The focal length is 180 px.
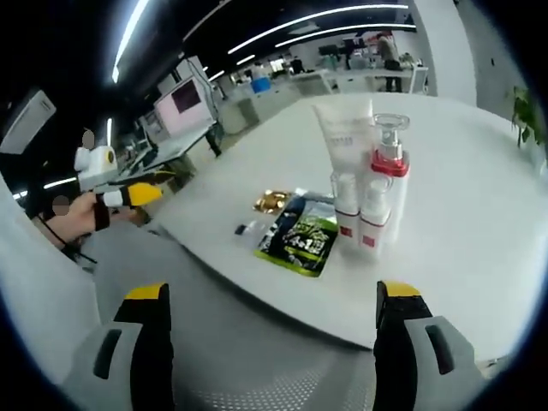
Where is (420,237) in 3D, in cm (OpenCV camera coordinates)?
(21.3, 4.6, 19.1)

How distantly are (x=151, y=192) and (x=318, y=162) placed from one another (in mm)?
360

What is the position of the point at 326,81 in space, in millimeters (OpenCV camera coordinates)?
(598, -1348, 1567)

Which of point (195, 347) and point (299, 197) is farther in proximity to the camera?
point (299, 197)

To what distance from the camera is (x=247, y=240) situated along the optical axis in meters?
0.317

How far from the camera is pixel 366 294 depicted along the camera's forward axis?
0.176 metres

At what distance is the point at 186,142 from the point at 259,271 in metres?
0.585

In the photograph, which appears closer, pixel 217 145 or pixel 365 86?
pixel 217 145

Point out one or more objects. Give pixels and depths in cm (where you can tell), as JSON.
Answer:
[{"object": "clear pump bottle", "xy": [390, 163]}, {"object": "white tube", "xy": [343, 136], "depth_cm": 16.2}]

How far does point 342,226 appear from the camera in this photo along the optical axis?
19.4 centimetres

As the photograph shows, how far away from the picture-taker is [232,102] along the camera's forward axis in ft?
10.362

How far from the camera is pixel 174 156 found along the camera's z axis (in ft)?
1.850

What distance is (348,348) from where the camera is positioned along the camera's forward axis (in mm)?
139

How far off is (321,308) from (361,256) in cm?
8.3

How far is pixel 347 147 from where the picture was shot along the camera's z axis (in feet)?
0.548

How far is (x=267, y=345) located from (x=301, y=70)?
19.620 ft

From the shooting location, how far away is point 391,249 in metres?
0.203

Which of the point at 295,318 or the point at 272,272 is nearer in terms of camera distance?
the point at 295,318
